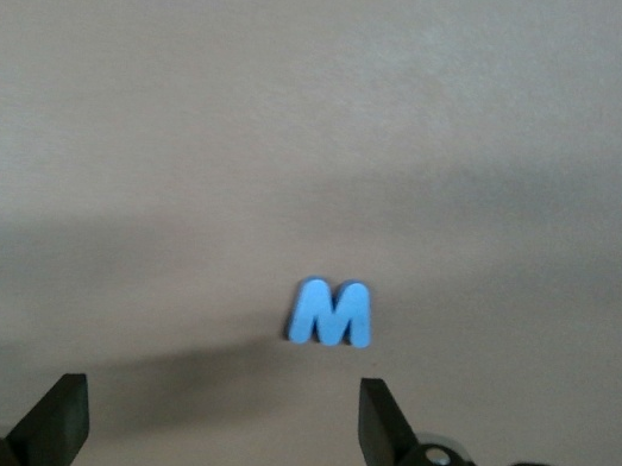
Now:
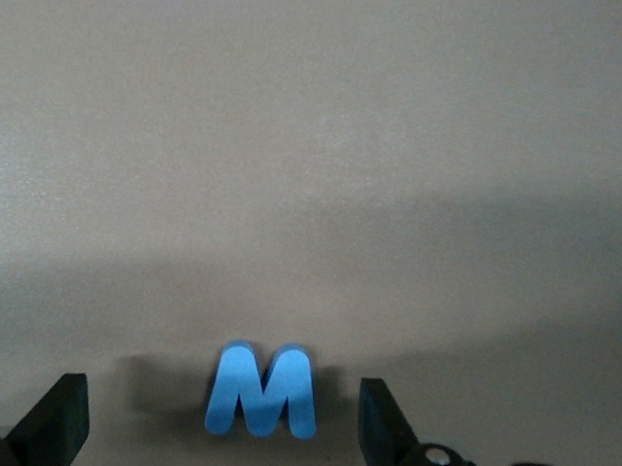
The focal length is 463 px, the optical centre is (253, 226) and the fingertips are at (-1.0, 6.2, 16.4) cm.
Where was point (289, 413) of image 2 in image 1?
[351, 329]
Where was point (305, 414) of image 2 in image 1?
[363, 330]
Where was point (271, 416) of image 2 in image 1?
[338, 331]
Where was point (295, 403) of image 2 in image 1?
[356, 322]
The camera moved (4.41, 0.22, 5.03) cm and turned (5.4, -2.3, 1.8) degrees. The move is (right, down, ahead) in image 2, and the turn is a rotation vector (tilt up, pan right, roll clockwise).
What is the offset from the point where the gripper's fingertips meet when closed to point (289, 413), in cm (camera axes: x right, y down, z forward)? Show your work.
Same point in image 1: (351, 329)
Lens distortion: small
Corrected for the turn = (351, 329) rotated by (-5.4, 2.3, -1.8) degrees = (377, 374)
Disparity in x = 377 - 289 = 88 px
Pixels from centre = 377 - 253 = 124 px
Depth = (focal length * move right - pixels from centre * move ahead) / disparity = (463 * 4.41 - 124 * 5.03) / 88 = (2041.83 - 623.72) / 88 = 1418.11 / 88 = 16.1 cm
Right of the camera = (x - centre x) * depth / focal length = (289 - 253) * 16.1 / 463 = 1.3 cm
Down from the camera = (y - centre y) * depth / focal length = (413 - 226) * 16.1 / 463 = 6.5 cm
From the fingertips = (right, down, depth) - fingertips = (1.3, 6.5, 16.1) - (-1.0, 6.2, 16.4) = (2.3, 0.3, -0.3) cm
Between the fingers? maybe
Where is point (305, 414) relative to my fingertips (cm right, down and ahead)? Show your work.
Same point in image 1: (363, 330)
Lens distortion: small
Corrected for the turn = (363, 330) rotated by (-5.4, 2.3, -1.8) degrees = (390, 374)
Disparity in x = 390 - 305 = 85 px
Pixels from centre = 390 - 253 = 137 px
Depth = (focal length * move right - pixels from centre * move ahead) / disparity = (463 * 4.41 - 137 * 5.03) / 85 = (2041.83 - 689.11) / 85 = 1352.72 / 85 = 15.9 cm
Right of the camera = (x - centre x) * depth / focal length = (305 - 253) * 15.9 / 463 = 1.8 cm
Down from the camera = (y - centre y) * depth / focal length = (414 - 226) * 15.9 / 463 = 6.5 cm
From the fingertips = (right, down, depth) - fingertips = (1.8, 6.5, 15.9) - (-1.0, 6.2, 16.4) = (2.8, 0.3, -0.5) cm
Between the fingers? maybe
